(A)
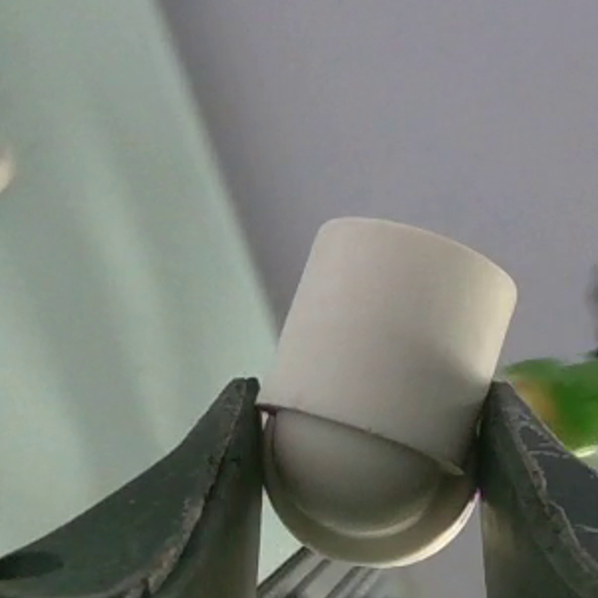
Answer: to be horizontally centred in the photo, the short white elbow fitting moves left.
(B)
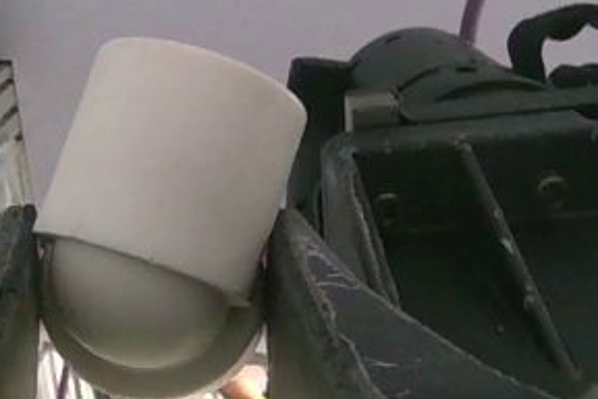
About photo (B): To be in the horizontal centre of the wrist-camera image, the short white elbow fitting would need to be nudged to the right.
